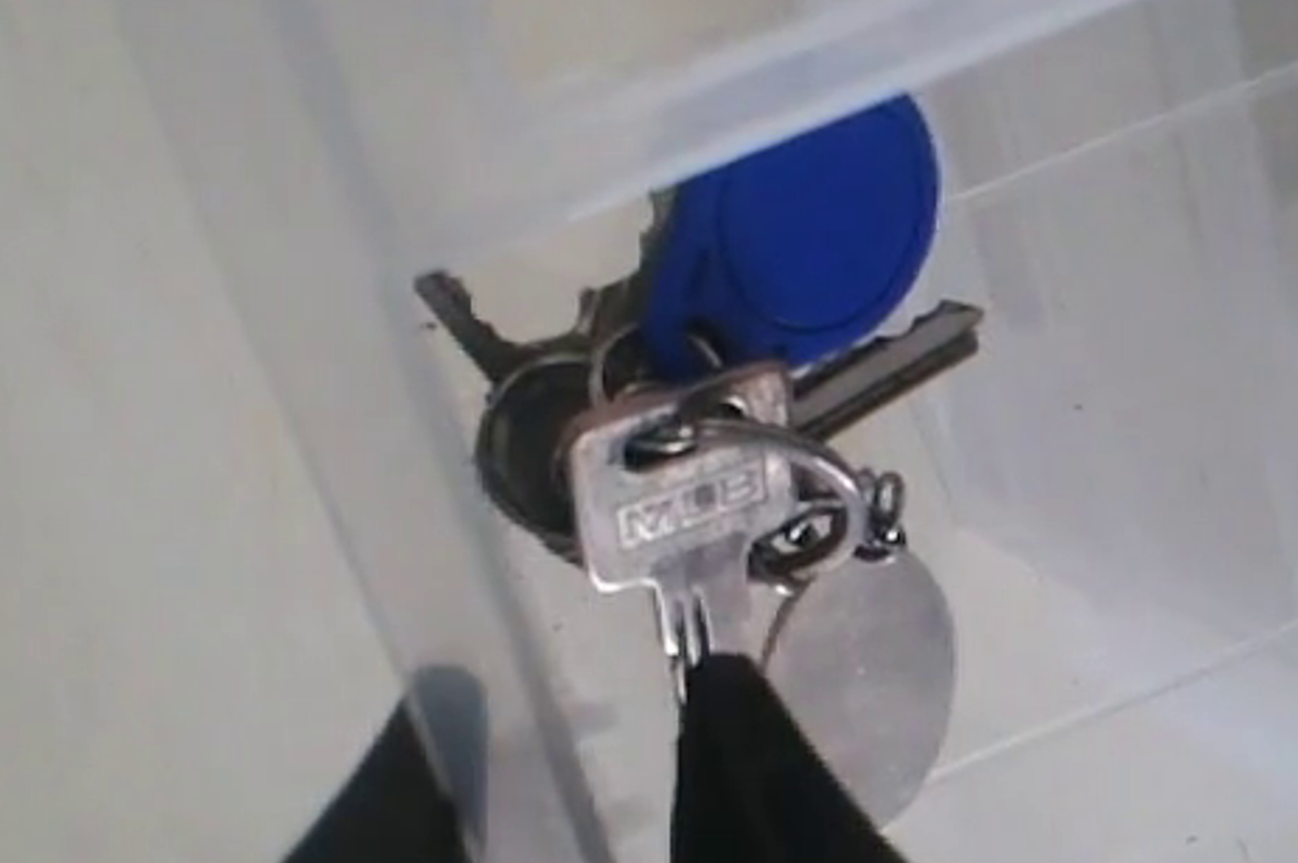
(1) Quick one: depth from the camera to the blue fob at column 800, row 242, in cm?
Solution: Estimated at 14.6 cm.
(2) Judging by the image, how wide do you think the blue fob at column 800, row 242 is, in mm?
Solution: About 24 mm, judging by the image.
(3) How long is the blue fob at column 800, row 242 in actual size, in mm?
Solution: Roughly 34 mm.
